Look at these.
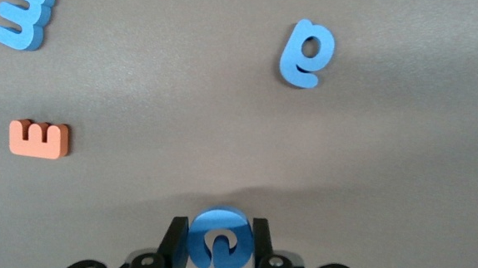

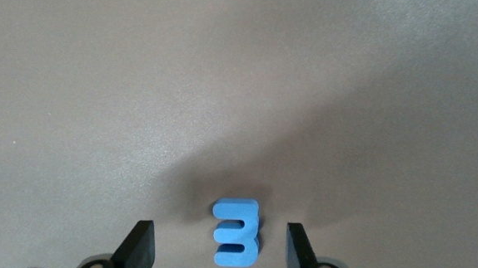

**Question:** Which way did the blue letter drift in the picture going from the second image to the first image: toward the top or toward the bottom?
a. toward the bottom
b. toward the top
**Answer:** b.

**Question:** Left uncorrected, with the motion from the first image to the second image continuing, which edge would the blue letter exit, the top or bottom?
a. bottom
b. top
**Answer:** a.

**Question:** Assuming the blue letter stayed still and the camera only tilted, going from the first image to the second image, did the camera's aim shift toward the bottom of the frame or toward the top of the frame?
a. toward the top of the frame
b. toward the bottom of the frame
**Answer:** a.

